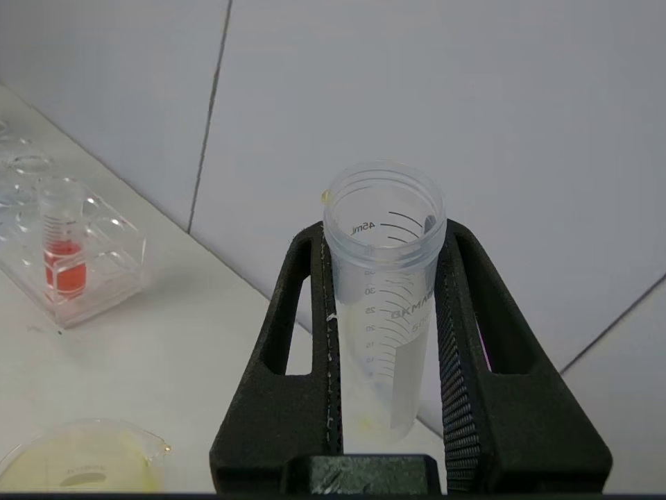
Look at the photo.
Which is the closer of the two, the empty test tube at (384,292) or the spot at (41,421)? empty test tube at (384,292)
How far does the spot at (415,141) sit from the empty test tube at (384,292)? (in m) 0.22
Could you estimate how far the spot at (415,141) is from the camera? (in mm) 348
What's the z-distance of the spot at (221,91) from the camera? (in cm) 43
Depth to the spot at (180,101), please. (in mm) 466
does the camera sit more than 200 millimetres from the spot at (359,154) Yes
